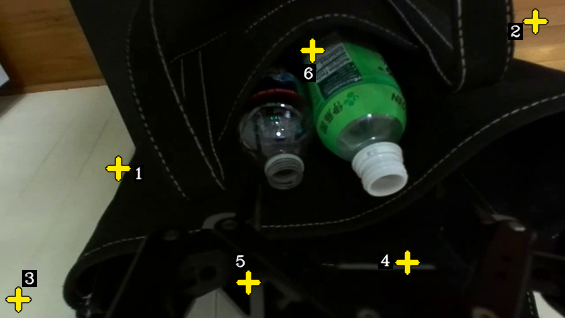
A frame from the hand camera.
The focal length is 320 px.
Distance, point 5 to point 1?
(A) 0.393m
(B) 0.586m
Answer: B
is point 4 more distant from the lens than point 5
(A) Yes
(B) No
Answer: A
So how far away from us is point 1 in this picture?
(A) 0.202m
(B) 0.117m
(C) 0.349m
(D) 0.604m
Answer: D
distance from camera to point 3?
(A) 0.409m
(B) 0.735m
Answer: A
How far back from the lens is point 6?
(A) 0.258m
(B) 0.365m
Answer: A
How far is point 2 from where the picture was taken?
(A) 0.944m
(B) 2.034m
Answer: A
